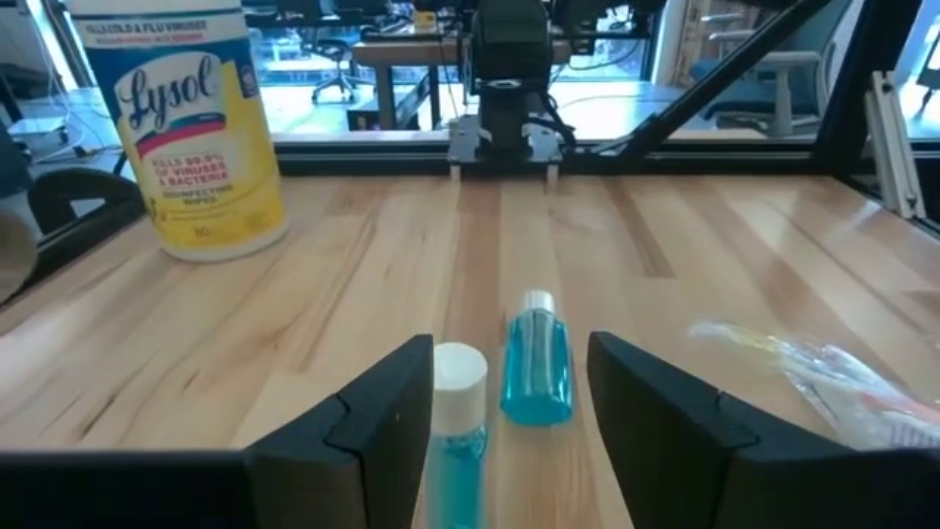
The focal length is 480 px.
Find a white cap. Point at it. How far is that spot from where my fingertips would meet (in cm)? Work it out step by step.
Where the fingertips would meet: at (517, 351), depth ≈ 11.0 cm
White cap: at (458, 409), depth ≈ 14.3 cm
Forward = object depth - fingertip depth = 14.3 - 11.0 = 3.3 cm
Right of the fingertips ≈ -1.4 cm
Down from the fingertips ≈ 2.3 cm
Total distance = √(forward² + right² + down²) = √(3.3² + (-1.4)² + 2.3²) = 4.3 cm
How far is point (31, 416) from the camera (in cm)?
24.9
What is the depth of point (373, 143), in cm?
58.9
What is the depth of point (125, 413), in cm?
25.0
